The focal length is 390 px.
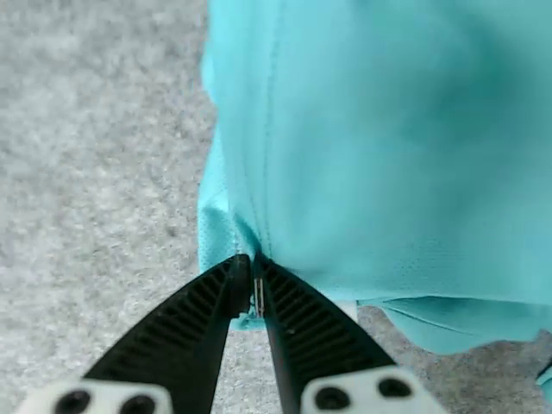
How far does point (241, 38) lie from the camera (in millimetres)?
107

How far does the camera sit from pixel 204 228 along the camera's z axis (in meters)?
0.136

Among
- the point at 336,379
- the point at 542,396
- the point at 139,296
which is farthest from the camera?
the point at 542,396

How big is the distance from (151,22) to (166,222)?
66 millimetres

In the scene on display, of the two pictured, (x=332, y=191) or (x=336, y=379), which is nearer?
(x=336, y=379)

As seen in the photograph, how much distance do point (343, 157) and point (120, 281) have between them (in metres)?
0.100

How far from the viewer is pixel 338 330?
3.71 inches

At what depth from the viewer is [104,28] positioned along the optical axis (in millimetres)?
110

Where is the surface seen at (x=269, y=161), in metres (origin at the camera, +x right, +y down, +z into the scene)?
(0.001, -0.013, 0.124)

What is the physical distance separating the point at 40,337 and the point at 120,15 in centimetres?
14.0

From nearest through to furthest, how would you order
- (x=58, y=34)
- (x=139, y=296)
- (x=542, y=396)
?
(x=58, y=34)
(x=139, y=296)
(x=542, y=396)

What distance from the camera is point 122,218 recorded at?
141 mm

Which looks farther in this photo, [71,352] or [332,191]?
[71,352]

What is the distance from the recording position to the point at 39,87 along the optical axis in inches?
4.61

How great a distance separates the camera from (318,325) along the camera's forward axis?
0.315ft

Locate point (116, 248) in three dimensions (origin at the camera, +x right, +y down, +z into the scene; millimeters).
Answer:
(-56, 17, 148)

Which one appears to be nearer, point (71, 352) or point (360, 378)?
point (360, 378)

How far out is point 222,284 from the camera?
0.114 metres

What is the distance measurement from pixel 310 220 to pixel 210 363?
0.185 feet

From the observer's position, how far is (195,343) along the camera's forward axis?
0.090 metres

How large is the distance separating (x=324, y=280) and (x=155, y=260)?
0.212 ft

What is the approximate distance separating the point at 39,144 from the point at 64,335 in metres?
0.090

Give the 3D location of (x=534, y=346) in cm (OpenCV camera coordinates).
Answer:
(12.5, 6.7, 18.3)
